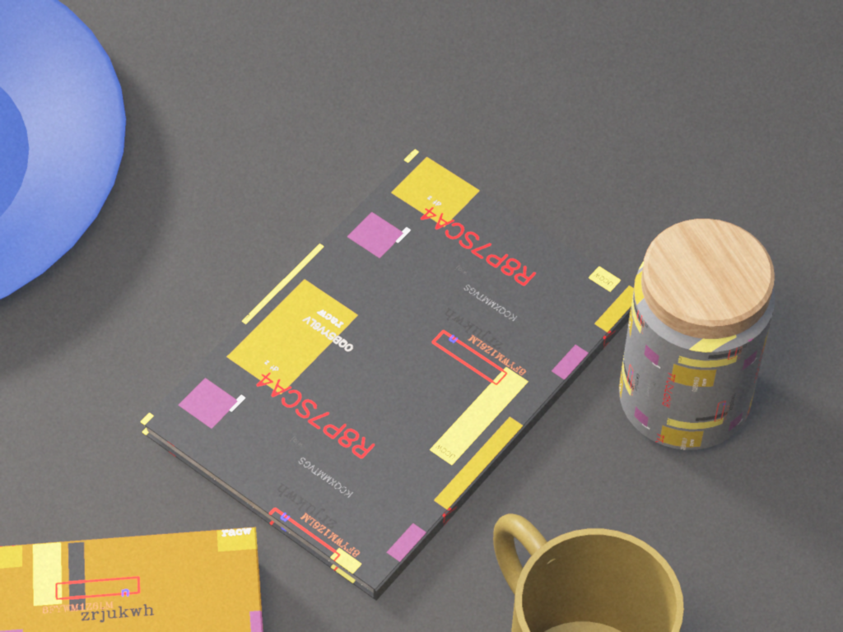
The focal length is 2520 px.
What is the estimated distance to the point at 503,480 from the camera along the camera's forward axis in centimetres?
126.5

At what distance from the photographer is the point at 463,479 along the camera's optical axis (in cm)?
125.2

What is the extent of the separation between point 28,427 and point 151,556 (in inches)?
4.82

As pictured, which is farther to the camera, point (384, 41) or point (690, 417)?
point (384, 41)

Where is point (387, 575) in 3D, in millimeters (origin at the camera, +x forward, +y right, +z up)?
(1222, -17, -126)

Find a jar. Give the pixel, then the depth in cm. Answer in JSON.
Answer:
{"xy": [696, 333], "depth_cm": 118.8}

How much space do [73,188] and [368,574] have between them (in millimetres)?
279

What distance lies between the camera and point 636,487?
1.264 metres

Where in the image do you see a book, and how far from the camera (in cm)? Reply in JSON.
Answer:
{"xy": [392, 371], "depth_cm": 128.7}

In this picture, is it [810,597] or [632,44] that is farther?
[632,44]

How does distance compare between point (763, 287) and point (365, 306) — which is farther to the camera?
point (365, 306)

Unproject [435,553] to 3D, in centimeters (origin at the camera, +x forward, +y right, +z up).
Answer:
(124.1, 0.7, -11.7)

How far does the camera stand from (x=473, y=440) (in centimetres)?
126.5

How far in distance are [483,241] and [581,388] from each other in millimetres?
99

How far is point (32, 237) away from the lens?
132.7 cm

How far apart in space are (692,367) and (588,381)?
102 mm

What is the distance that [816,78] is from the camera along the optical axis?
1414mm

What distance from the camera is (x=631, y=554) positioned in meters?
1.152

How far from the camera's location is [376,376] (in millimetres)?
1285
